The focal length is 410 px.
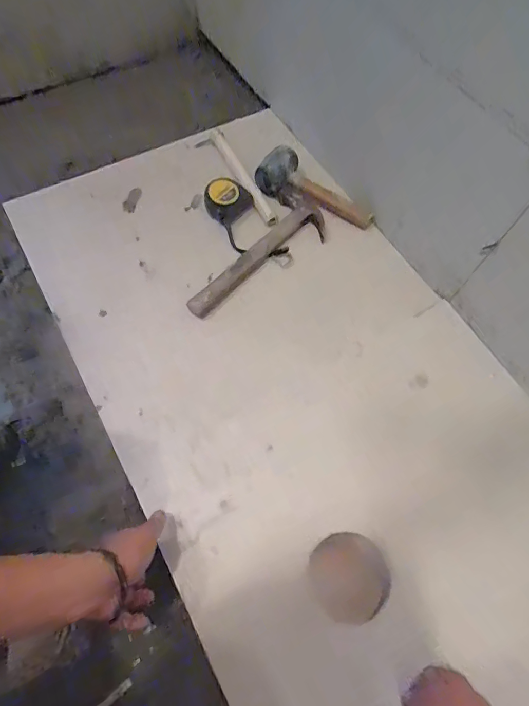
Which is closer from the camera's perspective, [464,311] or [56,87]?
[464,311]

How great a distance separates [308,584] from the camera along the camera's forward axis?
1.826ft

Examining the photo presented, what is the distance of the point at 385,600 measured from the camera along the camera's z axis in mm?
547

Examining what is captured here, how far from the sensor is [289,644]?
0.536m

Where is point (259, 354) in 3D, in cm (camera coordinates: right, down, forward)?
(-0.8, 0.3, 66.3)

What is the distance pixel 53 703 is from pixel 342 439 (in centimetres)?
48.2

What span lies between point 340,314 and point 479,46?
1.527 ft

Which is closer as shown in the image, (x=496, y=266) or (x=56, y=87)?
(x=496, y=266)

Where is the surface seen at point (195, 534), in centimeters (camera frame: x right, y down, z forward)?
(-9.1, 24.0, 54.3)

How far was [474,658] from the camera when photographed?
515 mm

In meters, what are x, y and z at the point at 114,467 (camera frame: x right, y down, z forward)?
(-0.215, 0.165, 0.591)

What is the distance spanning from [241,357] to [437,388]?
308 millimetres

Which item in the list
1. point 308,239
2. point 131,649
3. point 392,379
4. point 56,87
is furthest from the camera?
point 56,87

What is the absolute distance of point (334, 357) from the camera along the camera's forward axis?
2.172 ft

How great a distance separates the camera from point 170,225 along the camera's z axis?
2.470 ft

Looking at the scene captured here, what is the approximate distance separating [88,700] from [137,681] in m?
0.058

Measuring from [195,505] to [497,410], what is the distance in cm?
46.3

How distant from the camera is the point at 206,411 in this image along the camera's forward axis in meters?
0.616

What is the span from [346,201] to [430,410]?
0.422 metres

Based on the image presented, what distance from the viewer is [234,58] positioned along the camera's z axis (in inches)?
33.76

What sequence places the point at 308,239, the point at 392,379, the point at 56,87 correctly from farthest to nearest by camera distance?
the point at 56,87 → the point at 308,239 → the point at 392,379

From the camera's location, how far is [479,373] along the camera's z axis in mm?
639

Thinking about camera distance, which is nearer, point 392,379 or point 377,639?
point 377,639
